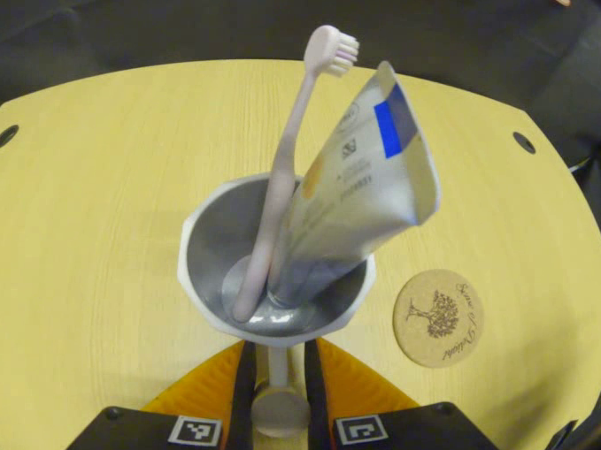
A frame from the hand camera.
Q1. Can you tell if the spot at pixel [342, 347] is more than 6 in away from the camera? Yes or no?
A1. Yes.

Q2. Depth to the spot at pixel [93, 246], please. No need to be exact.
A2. About 21 cm.

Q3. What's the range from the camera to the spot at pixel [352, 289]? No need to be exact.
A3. About 11 cm.

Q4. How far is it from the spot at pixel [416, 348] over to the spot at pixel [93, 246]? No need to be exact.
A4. About 30 cm.

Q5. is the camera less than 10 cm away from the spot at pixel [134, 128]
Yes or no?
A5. No.

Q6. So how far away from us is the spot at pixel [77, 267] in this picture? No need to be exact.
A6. About 19 cm.

